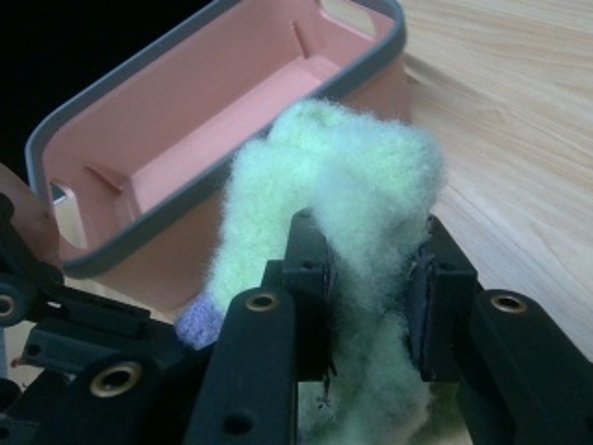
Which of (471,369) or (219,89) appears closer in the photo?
(471,369)

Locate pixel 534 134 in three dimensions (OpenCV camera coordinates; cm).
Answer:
(16.2, -6.0, 26.3)

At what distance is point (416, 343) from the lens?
0.264ft

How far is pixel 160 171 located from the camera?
1.290 feet

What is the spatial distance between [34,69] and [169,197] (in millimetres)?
580

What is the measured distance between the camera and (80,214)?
0.322 m

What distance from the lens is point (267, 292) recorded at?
7.4cm

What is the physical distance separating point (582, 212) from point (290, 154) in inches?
8.36

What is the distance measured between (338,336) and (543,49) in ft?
1.072

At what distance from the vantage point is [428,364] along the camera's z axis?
7.7 centimetres

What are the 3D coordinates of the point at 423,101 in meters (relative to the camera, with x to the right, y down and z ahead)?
(0.103, -0.098, 0.319)

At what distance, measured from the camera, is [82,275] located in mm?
230

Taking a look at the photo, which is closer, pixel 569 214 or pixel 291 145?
pixel 291 145

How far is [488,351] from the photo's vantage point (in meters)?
0.061

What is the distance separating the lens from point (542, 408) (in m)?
0.047

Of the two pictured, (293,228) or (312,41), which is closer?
(293,228)

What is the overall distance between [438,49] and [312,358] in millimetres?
346

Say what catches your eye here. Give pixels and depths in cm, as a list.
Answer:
- bin (208,119): 40.9 cm
- green glove (345,186): 8.5 cm
